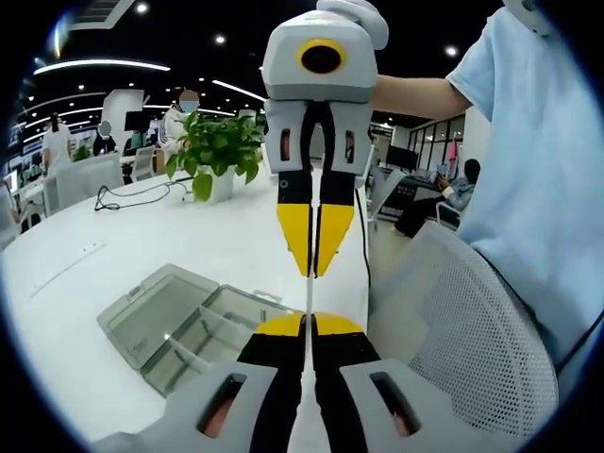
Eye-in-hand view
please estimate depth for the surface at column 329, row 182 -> Its depth is about 12.2 centimetres.
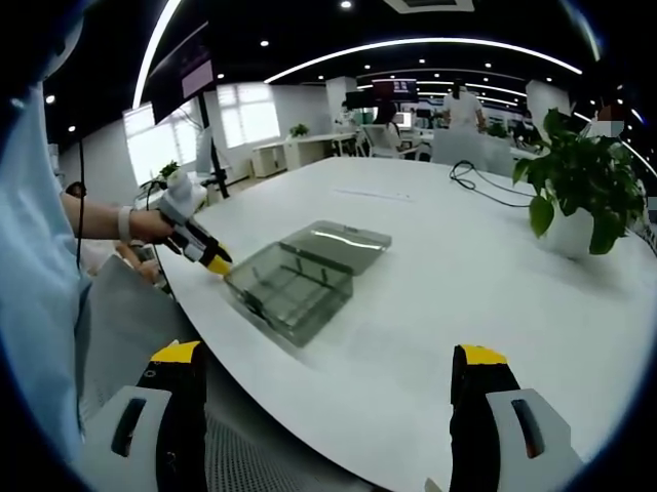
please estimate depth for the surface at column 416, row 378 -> Its depth is about 18.3 centimetres.
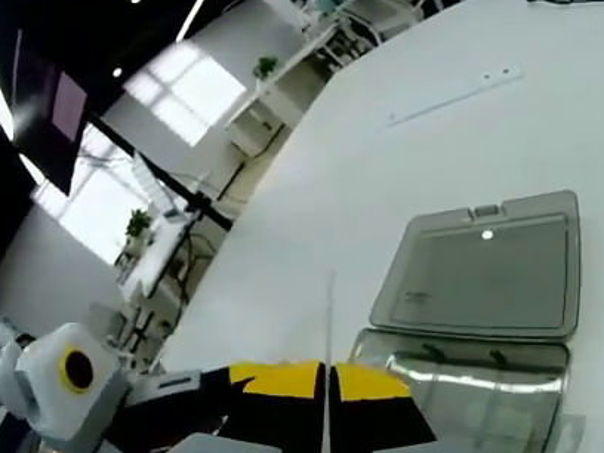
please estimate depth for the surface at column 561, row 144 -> Its depth is about 22.2 centimetres.
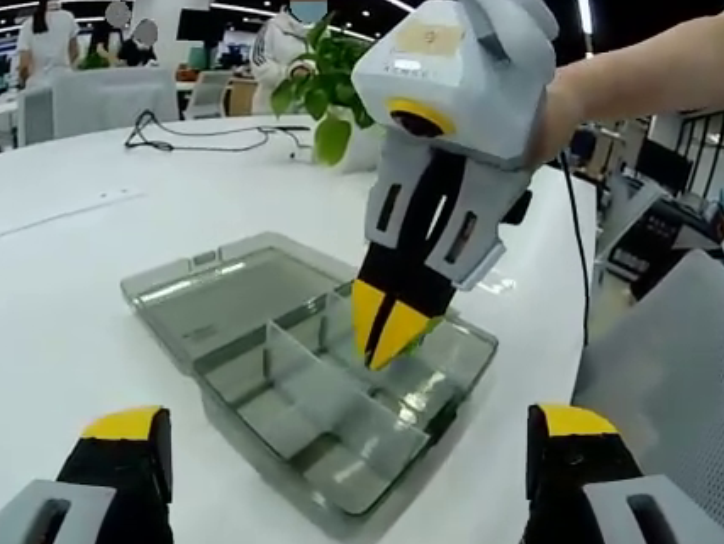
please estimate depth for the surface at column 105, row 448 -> Its depth is about 6.6 centimetres.
